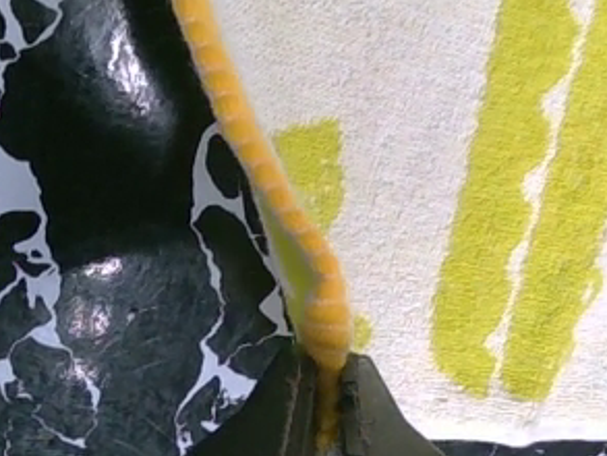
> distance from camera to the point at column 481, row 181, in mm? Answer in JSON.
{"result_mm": 197}
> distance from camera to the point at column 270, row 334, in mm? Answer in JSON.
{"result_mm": 194}
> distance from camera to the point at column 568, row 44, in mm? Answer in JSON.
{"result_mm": 193}
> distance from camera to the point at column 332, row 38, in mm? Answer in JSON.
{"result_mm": 171}
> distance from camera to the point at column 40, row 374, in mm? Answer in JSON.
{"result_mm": 175}
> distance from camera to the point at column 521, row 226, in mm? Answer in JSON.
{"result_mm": 207}
